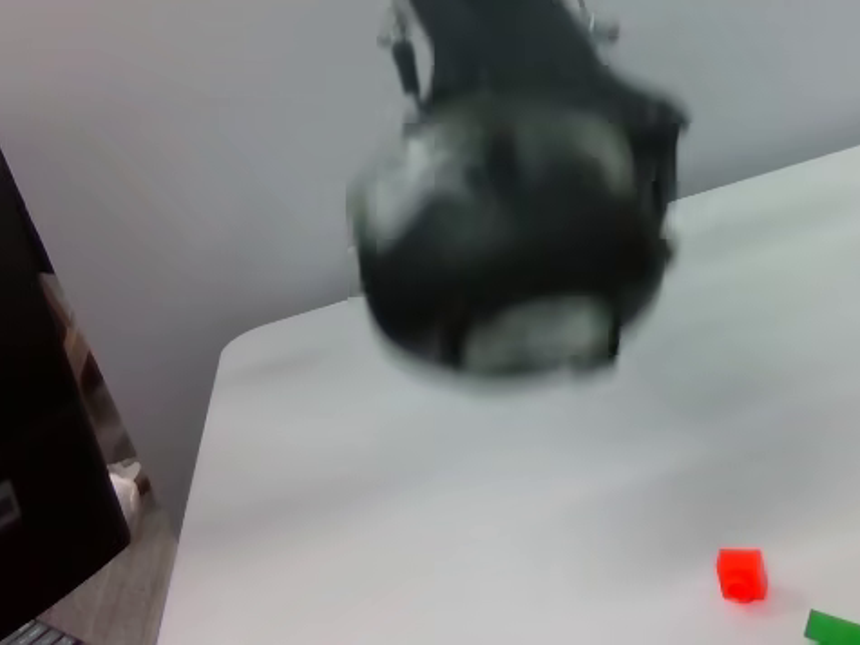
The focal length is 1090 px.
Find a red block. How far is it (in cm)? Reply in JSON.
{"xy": [741, 571], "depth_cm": 40.2}
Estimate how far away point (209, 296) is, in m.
0.79
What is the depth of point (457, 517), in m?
0.50
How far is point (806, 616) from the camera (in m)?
0.39
